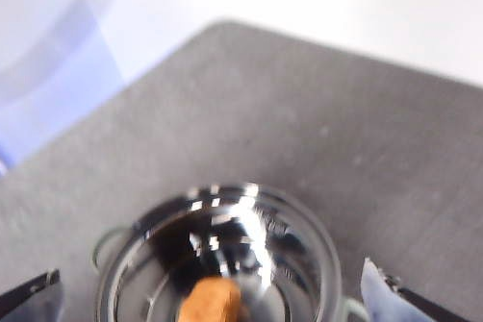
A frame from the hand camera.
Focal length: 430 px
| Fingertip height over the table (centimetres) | 37.4 |
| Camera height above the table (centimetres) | 49.0 |
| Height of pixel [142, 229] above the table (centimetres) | 13.6 |
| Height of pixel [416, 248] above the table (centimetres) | 0.0 |
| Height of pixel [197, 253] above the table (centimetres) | 6.3 |
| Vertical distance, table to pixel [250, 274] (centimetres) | 3.2 |
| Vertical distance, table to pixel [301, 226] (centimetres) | 12.2 |
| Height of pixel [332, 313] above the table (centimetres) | 13.3 |
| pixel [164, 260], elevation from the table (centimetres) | 8.2 |
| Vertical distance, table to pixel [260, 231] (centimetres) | 9.3 |
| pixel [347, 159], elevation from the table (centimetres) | 0.0 |
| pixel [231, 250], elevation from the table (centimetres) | 5.9 |
